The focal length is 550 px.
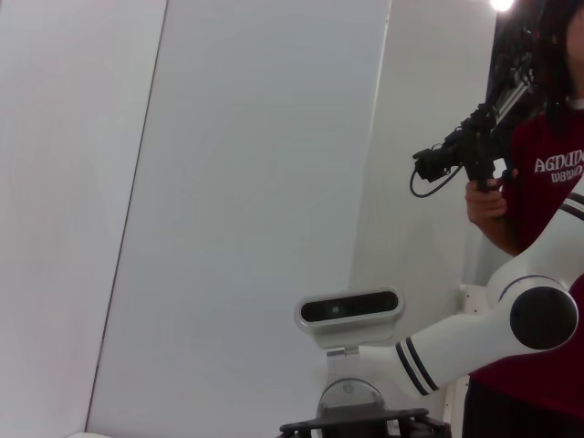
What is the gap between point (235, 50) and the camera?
3.220ft

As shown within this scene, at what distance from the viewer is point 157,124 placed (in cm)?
97.2

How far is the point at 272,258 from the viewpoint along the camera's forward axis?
945mm

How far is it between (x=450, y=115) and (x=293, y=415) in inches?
54.40

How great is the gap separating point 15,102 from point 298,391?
602 mm

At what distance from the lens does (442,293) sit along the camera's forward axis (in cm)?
189.3

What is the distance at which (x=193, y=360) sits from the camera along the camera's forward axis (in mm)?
929

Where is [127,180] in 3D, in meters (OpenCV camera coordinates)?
(-0.267, -0.069, 0.937)

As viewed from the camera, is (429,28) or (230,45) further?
(429,28)

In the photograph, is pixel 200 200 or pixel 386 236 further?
pixel 386 236

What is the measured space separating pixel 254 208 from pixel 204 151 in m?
0.133

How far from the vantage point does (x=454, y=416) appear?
1762 mm

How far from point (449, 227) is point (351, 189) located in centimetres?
105.7

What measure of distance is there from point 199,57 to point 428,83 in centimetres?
122.5

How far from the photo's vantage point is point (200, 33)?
98.7 centimetres

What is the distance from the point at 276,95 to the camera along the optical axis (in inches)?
38.27

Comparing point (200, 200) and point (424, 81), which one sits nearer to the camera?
point (200, 200)

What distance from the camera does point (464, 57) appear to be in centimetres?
199.4

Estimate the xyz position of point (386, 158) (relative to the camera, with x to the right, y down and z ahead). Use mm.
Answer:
(354, -223, 1964)

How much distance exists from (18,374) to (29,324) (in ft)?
0.213

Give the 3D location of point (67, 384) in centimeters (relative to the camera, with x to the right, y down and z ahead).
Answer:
(-32.9, 24.7, 84.7)
